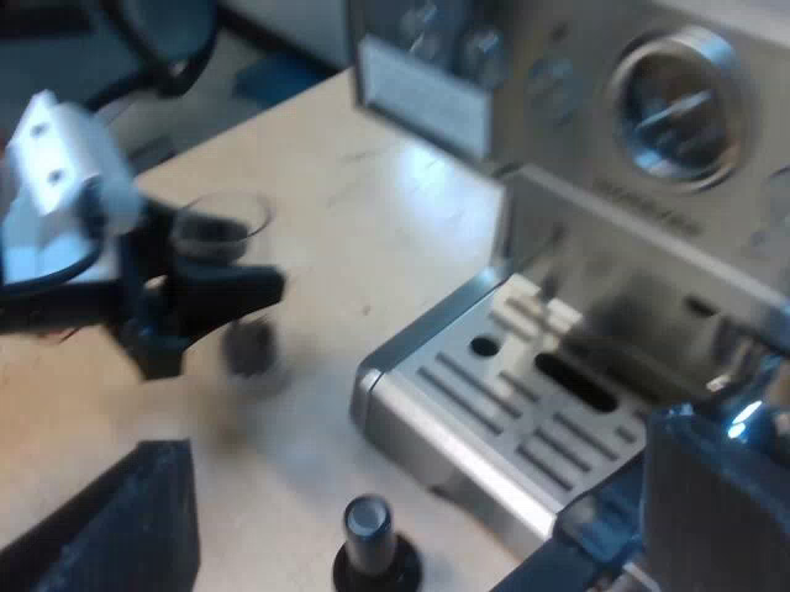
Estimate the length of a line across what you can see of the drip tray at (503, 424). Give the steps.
Physical span ≈ 11.4 cm
Edge pixels: (423, 483), (562, 354)
Span in the image = √((562 - 423)² + (483 - 354)²) = 190 px
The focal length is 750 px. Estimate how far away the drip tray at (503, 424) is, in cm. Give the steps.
Distance = focal length · physical span / span in the image = 750 · 11.4 / 190 = 45.0 cm
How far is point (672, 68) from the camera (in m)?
0.212
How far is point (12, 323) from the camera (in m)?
0.365
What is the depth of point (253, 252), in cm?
47.2
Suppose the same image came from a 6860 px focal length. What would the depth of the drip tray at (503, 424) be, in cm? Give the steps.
Distance = focal length · physical span / span in the image = 6860 · 11.4 / 190 = 411.6 cm
